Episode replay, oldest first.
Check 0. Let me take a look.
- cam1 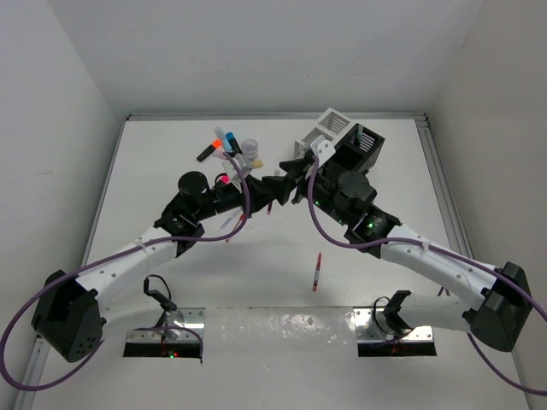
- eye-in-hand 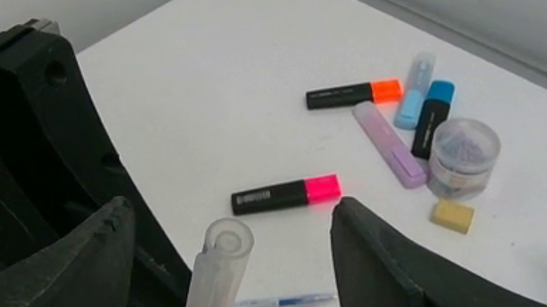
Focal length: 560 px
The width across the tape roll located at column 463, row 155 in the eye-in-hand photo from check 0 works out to 0.054 m.
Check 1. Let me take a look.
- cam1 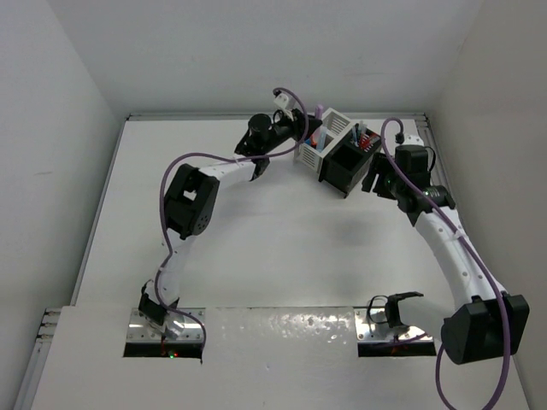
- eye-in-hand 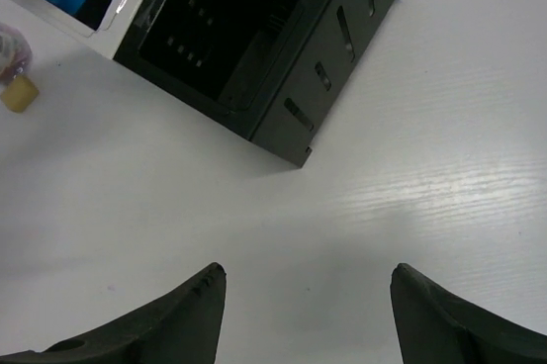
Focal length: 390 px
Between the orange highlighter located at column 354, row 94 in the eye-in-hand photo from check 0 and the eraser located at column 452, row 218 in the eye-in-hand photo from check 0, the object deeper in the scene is the orange highlighter.
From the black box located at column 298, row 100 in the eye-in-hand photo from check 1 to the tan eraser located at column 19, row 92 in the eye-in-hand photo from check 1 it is 0.329 m.
